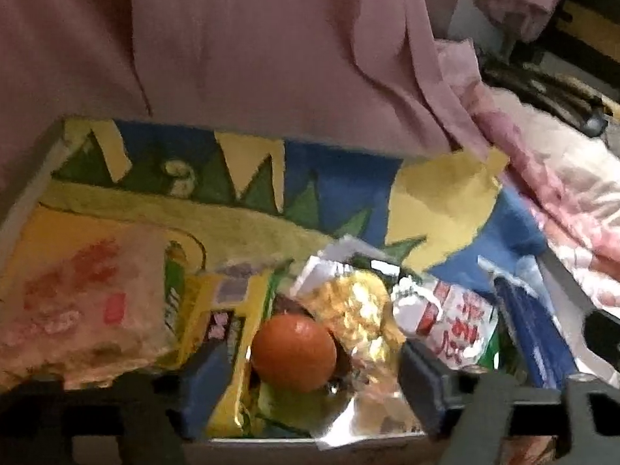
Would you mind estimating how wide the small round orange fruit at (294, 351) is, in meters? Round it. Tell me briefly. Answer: The small round orange fruit at (294, 351) measures 0.03m across.
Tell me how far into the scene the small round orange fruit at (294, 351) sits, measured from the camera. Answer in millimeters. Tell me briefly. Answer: The small round orange fruit at (294, 351) lies at roughly 181mm from the camera.
